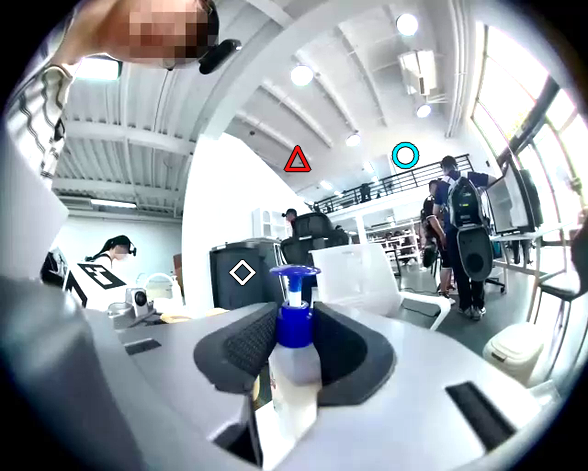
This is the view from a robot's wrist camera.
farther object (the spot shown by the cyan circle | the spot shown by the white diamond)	The spot shown by the cyan circle.
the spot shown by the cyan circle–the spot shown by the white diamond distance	6.7m.
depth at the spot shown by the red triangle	6.2m.
